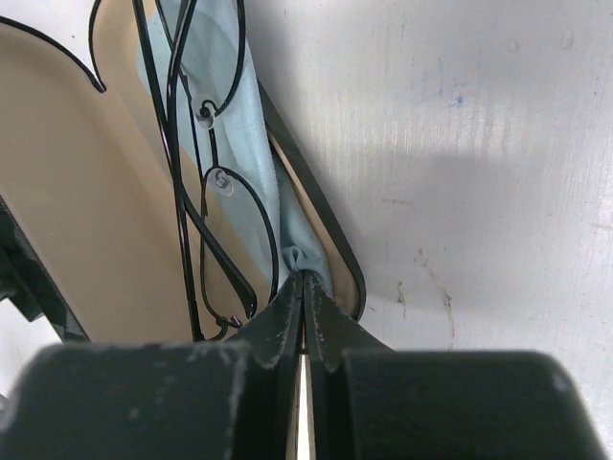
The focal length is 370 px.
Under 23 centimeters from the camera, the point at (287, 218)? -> Yes.
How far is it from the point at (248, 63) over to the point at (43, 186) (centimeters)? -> 8 centimeters or so.
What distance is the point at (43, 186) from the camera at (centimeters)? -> Maybe 13 centimeters.
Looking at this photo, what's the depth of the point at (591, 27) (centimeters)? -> I'd estimate 9 centimeters.
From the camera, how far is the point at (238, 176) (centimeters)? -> That's 14 centimeters.
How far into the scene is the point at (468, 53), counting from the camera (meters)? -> About 0.11 meters.
